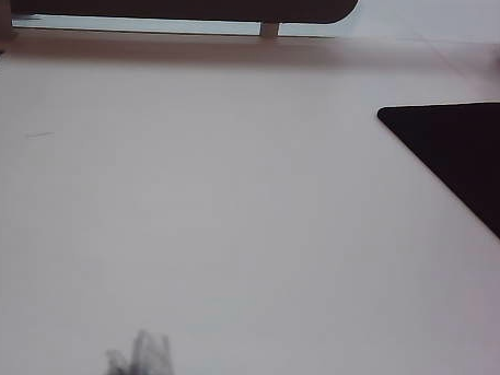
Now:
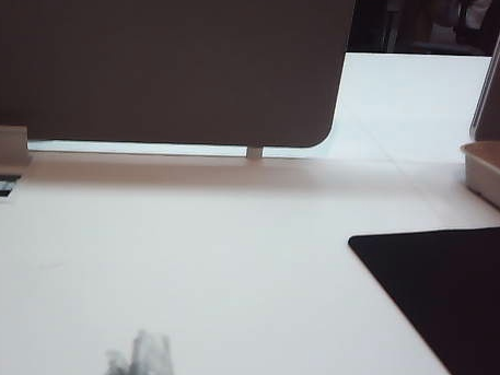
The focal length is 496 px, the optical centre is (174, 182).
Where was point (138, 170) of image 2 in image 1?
[137, 46]
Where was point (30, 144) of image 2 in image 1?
[14, 20]
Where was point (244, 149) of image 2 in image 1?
[258, 26]
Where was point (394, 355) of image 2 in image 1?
[433, 223]
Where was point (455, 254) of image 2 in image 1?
[499, 126]
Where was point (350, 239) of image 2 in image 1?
[379, 112]
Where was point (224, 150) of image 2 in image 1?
[236, 27]
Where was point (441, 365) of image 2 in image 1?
[488, 233]
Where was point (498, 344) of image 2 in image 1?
out of view
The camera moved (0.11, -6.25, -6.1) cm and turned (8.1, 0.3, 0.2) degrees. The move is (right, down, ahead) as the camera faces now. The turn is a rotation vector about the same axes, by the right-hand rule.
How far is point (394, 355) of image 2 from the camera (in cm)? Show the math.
Same point in image 1: (433, 223)
Lens distortion: small
With the camera's turn undone = (433, 223) rotated by (-8.1, -0.3, -0.2) degrees = (436, 294)
Disparity in y = 294 - 355 = -61 px
Pixels from centre = 294 - 182 = 112 px
Depth = (focal length * move down - pixels from centre * move ahead) / disparity = (496 * (-6.25) - 112 * (-6.1)) / (-61) = (-3100 - (-683.2)) / (-61) = -2416.8 / (-61) = 39.6 cm
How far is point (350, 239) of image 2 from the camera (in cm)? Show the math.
Same point in image 1: (379, 112)
Lens distortion: small
With the camera's turn undone = (379, 112) rotated by (-8.1, -0.3, -0.2) degrees = (374, 182)
Disparity in y = 182 - 239 = -57 px
Pixels from centre = 182 - 182 = 0 px
Depth = (focal length * move down - pixels from centre * move ahead) / disparity = (496 * (-6.25) - 0 * (-6.1)) / (-57) = (-3100 - 0) / (-57) = -3100 / (-57) = 54.4 cm
